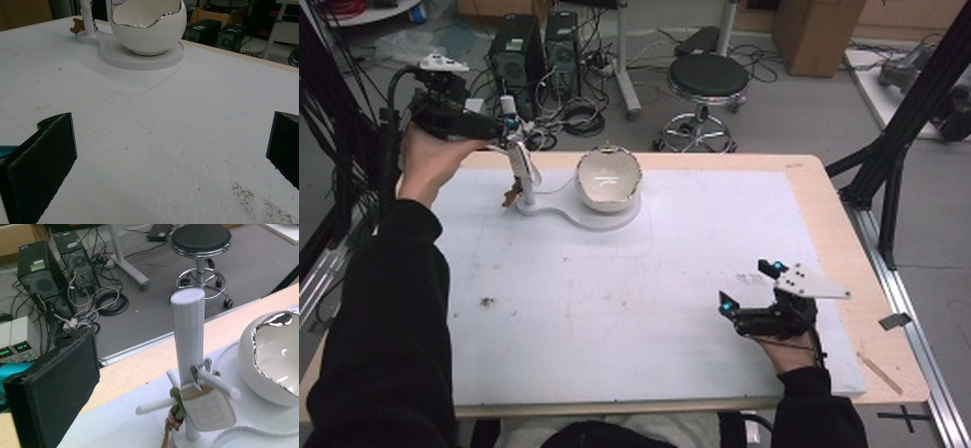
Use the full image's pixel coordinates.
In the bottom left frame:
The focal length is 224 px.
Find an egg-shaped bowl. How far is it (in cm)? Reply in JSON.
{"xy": [277, 355], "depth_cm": 35.8}
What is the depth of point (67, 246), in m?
1.427
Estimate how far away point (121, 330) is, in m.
1.354
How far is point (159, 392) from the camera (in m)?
0.367
